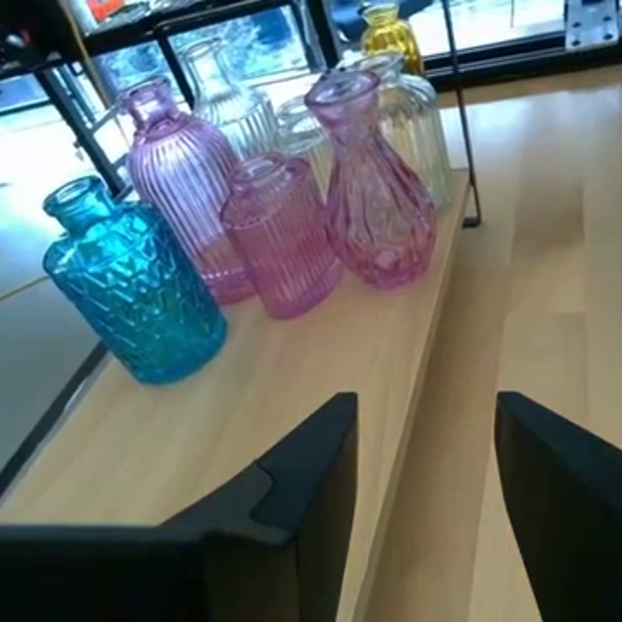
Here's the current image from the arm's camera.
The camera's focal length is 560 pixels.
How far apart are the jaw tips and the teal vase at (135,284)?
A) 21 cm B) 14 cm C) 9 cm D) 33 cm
A
